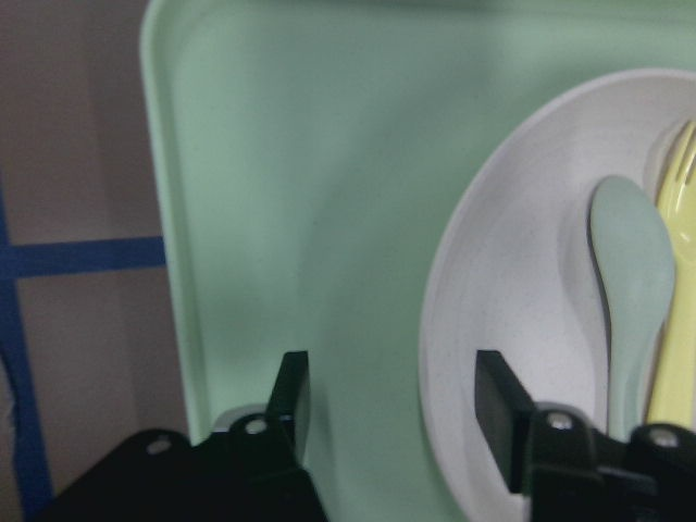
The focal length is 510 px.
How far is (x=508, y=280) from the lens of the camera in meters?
0.196

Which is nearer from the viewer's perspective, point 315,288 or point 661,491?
point 661,491

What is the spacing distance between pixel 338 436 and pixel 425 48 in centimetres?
14.4

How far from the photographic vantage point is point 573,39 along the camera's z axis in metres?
0.201

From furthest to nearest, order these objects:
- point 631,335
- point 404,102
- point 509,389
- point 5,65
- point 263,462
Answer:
1. point 631,335
2. point 404,102
3. point 5,65
4. point 509,389
5. point 263,462

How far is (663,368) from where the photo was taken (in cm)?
21.3

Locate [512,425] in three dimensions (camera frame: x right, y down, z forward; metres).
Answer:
(0.038, 0.041, 0.123)

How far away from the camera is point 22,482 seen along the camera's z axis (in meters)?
0.160

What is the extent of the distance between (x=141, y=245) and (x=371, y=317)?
8.1cm

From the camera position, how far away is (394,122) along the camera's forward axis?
0.183 m

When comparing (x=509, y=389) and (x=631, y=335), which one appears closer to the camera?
(x=509, y=389)

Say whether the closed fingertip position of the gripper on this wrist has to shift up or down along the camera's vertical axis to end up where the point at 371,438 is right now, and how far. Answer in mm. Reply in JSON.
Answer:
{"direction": "down", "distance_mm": 28}

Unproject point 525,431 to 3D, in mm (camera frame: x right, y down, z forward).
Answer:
(39, 40, 118)

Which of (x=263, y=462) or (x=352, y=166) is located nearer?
(x=263, y=462)

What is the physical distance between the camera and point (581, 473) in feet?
0.287

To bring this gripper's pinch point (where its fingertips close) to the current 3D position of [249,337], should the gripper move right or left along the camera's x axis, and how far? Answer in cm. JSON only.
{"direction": "left", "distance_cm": 4.8}

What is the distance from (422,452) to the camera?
0.194 m

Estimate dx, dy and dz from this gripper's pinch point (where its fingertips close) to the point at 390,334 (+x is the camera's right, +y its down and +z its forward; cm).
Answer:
(0.1, -1.1, 2.8)

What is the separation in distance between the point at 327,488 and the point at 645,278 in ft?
0.473

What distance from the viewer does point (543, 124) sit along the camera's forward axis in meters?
0.173

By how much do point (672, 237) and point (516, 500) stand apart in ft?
0.411

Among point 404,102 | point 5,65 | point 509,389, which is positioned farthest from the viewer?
point 404,102

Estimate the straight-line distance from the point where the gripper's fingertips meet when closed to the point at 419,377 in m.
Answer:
0.034

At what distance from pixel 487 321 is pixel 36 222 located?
6.22 inches

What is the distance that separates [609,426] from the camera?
0.217 m

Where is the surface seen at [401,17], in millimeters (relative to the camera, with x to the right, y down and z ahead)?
(16, -86, 181)

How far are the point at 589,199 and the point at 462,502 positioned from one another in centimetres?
12.9
